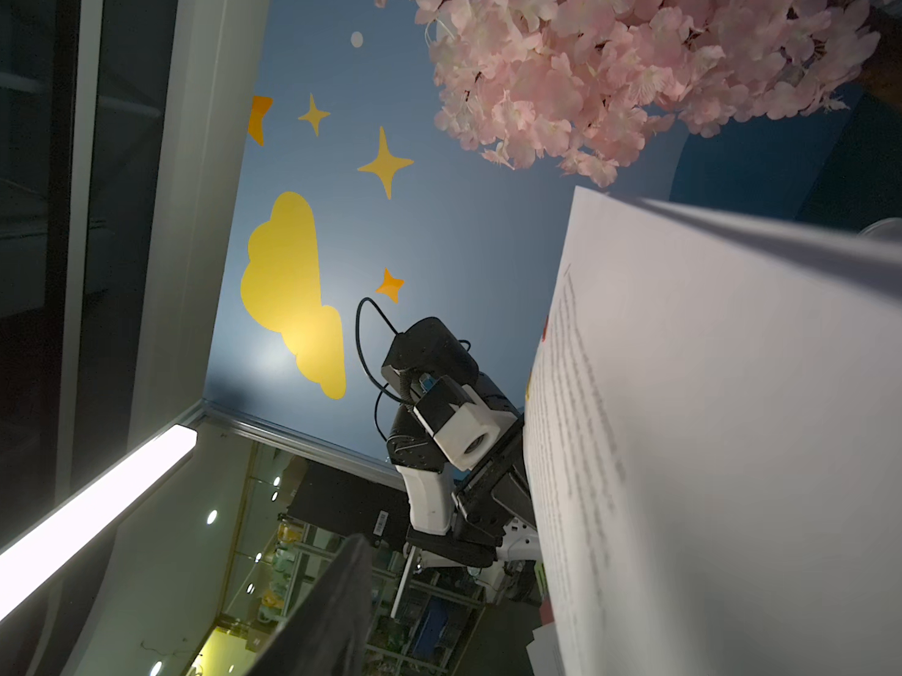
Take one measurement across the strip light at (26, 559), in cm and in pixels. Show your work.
Actual span ≈ 6.5 cm
Edges: (12, 543), (45, 580)
Span in the image = √((45 - 12)² + (580 - 543)²) = 50 px
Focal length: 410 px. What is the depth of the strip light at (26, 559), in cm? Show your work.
Depth = focal length · actual span / span in the image = 410 · 6.5 / 50 = 53.3 cm
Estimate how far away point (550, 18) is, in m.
0.327
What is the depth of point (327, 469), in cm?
102.7
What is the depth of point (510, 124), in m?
0.392
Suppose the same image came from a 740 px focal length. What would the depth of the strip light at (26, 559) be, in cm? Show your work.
Depth = focal length · actual span / span in the image = 740 · 6.5 / 50 = 96.2 cm
